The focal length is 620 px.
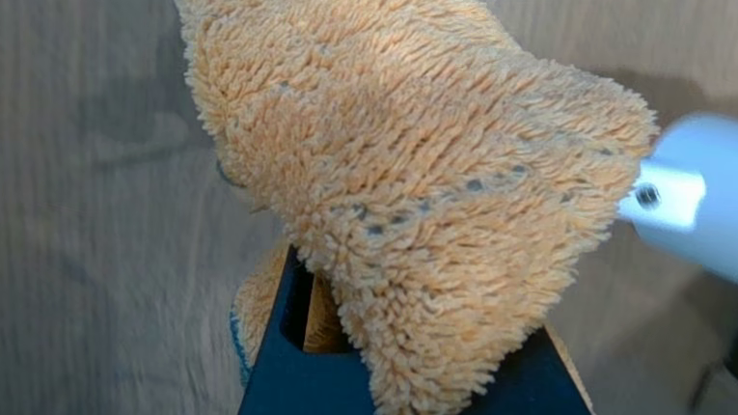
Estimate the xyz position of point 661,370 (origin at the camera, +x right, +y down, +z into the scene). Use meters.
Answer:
(0.246, 0.137, 0.543)

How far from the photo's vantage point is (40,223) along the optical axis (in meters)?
0.371

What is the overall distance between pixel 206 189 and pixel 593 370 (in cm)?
35.0

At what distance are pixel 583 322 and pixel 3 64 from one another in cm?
44.2

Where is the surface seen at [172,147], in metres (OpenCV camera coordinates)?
(-0.119, -0.037, 0.369)

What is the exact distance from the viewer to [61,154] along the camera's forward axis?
0.356 m

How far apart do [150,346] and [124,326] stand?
0.023m

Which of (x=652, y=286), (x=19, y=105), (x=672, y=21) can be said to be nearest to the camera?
(x=19, y=105)

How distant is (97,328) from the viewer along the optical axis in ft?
1.343

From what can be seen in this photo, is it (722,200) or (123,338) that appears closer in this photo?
(722,200)

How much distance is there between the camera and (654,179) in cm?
29.9

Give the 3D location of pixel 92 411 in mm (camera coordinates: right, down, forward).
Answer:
(-196, 144, 435)

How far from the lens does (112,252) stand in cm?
38.9

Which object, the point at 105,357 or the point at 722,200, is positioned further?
the point at 105,357

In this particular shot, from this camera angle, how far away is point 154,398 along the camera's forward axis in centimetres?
44.2

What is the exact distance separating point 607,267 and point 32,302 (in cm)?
40.8

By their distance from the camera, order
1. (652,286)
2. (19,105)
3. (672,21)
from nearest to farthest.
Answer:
1. (19,105)
2. (672,21)
3. (652,286)

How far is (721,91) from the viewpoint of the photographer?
1.478ft

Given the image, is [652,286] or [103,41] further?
[652,286]

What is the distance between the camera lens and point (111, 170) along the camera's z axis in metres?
0.366

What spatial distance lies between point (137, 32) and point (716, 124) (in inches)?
11.97

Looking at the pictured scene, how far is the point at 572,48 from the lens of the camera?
40.2cm

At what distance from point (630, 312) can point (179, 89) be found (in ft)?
1.256
